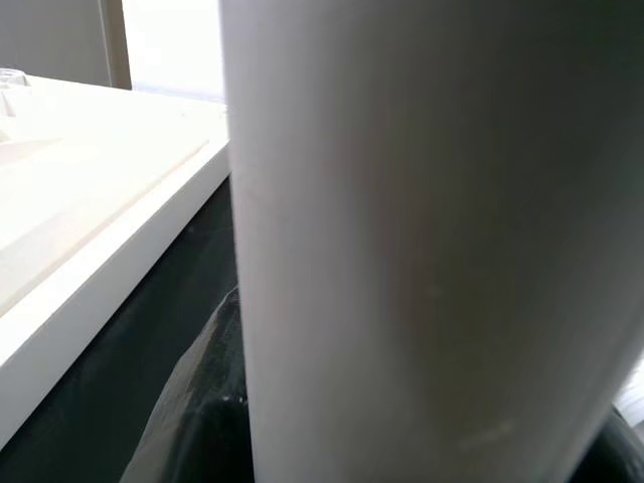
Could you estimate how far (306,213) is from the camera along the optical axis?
0.055 m

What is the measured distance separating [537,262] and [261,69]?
0.142 ft

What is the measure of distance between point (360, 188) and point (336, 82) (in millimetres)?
13

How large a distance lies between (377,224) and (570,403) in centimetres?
3.7

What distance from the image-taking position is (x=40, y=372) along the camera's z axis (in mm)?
157

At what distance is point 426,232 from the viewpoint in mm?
49

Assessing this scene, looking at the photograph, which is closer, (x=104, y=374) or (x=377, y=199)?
(x=377, y=199)

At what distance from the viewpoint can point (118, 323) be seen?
0.648 ft

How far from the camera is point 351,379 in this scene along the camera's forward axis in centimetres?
5.9

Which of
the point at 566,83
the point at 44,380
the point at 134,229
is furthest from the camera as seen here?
the point at 134,229

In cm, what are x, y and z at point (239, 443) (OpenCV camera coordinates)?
(-1.2, 3.2, 6.2)

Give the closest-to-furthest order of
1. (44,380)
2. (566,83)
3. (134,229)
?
(566,83), (44,380), (134,229)

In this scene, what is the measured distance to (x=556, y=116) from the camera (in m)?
0.044

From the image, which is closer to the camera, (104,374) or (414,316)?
(414,316)

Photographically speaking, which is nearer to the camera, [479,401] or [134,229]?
[479,401]

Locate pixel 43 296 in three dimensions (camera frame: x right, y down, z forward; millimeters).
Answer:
(-117, 27, 174)

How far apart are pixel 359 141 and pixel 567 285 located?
0.030m

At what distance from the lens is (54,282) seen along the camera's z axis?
182 mm

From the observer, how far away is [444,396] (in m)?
0.056

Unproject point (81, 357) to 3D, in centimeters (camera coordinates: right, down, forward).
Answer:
(-10.3, 5.4, 17.5)

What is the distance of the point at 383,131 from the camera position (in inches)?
1.89
